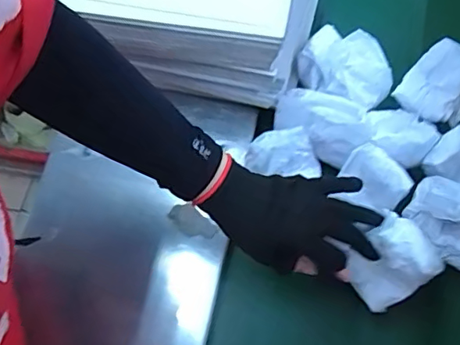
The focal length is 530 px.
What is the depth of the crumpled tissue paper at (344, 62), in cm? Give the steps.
Edges: (298, 53), (391, 88)
True size ≈ 11.7 cm
Apparent size = sqrt((391 - 298)^2 + (88 - 53)^2) = 99 px
Depth = focal length * true size / apparent size = 530 * 11.7 / 99 = 62.6 cm
